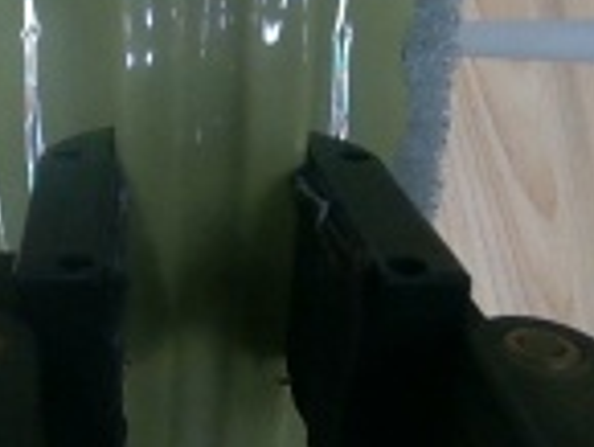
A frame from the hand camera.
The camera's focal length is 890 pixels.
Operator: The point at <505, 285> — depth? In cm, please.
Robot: The depth is 29.4 centimeters.
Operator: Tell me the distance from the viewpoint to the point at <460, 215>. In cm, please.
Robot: 28.1 centimeters from the camera.
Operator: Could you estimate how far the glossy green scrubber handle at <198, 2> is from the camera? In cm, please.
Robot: The glossy green scrubber handle at <198, 2> sits about 9.2 centimeters away.
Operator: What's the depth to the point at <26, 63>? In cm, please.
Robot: It's roughly 10.2 centimeters from the lens.
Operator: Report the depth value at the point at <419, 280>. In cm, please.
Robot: 7.9 centimeters from the camera.
